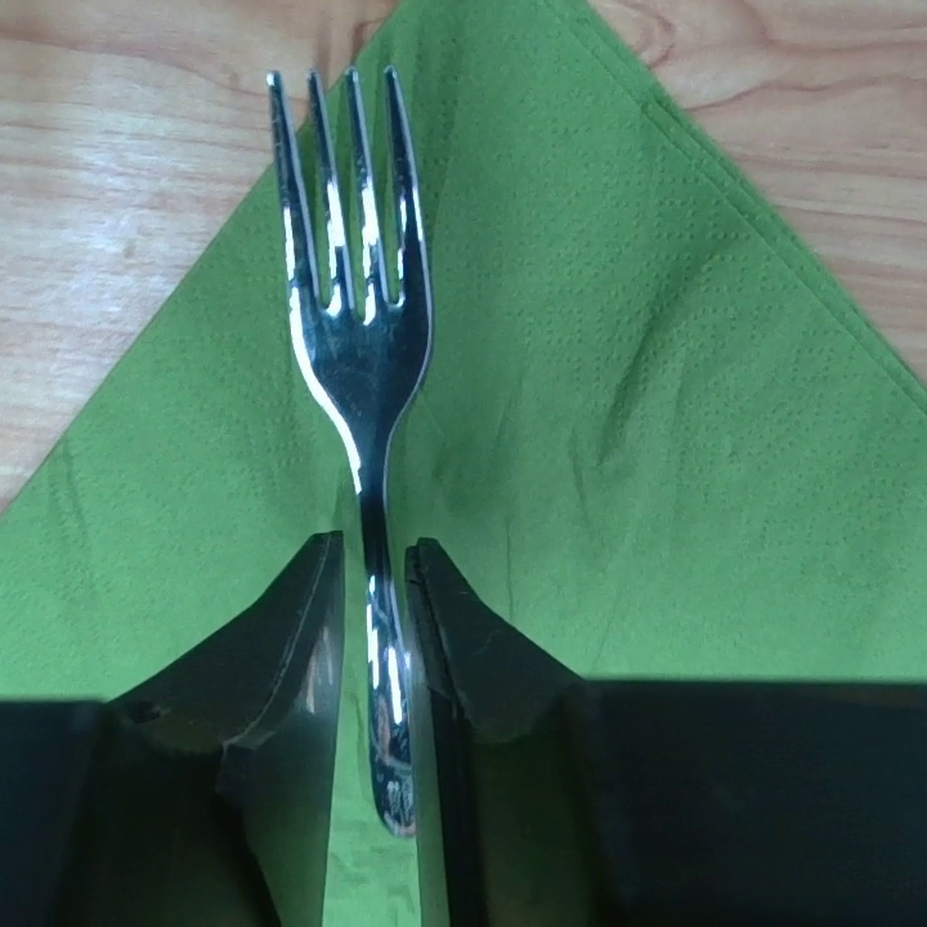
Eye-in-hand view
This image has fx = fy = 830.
**Please determine whether the napkin at <663, 426> exceeds 1 inch in straight-line distance from the gripper's fingertips. Reply YES or NO.**
YES.

**From the viewpoint of the camera, is the silver fork at <358, 348> to the right or left of the napkin at <663, 426>?**
Left.

